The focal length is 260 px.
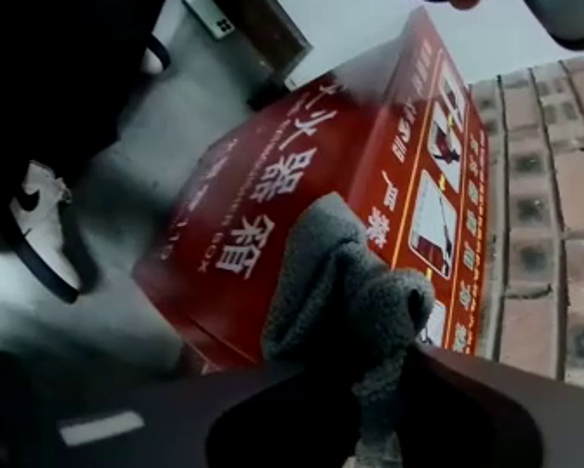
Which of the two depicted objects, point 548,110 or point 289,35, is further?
point 289,35

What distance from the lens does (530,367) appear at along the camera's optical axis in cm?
15.2

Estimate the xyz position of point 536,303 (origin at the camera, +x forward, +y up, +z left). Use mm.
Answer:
(170, -72, -218)

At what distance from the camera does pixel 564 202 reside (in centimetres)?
17.8

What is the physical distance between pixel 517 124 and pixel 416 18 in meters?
0.228

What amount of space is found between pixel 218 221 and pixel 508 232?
12.15 inches

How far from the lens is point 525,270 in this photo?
0.623 ft

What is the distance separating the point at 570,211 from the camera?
169mm

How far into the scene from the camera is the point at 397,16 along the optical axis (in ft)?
1.466

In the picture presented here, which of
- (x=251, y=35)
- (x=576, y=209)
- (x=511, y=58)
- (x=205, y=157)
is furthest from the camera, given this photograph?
(x=251, y=35)

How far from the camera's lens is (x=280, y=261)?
15.4cm

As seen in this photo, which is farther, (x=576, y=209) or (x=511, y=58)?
(x=511, y=58)

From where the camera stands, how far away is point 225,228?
246mm

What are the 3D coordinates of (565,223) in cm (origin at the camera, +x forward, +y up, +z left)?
(17.0, 0.6, -27.1)

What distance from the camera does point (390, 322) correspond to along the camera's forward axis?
93mm

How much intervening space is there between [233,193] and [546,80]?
0.496 meters

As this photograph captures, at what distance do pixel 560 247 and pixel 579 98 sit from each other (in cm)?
25.1

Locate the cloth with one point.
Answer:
[339, 291]

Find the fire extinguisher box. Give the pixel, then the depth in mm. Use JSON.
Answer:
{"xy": [270, 197], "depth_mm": 206}
